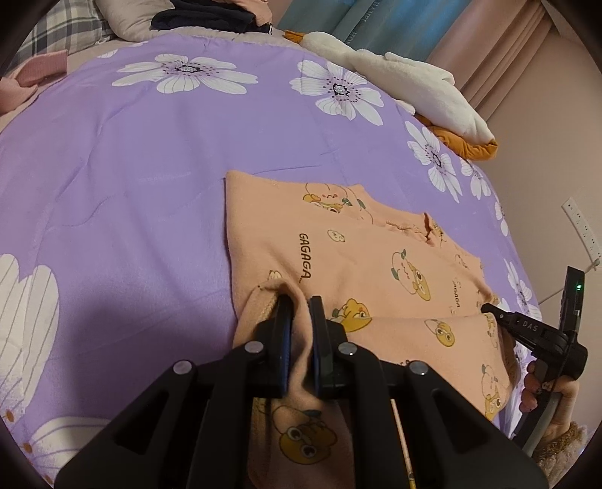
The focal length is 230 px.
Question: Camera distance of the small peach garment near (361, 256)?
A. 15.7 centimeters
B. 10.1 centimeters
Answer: A. 15.7 centimeters

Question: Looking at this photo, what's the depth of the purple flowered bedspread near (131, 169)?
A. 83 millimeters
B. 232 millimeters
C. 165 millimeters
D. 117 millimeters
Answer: D. 117 millimeters

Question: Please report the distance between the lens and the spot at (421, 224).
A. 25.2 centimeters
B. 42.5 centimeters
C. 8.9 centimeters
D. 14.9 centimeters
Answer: A. 25.2 centimeters

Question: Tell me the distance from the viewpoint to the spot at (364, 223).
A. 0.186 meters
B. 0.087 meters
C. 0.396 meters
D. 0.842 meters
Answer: A. 0.186 meters

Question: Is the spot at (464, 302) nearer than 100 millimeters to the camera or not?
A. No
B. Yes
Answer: A. No

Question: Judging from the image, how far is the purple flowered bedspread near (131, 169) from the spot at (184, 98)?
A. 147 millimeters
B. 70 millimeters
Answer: A. 147 millimeters

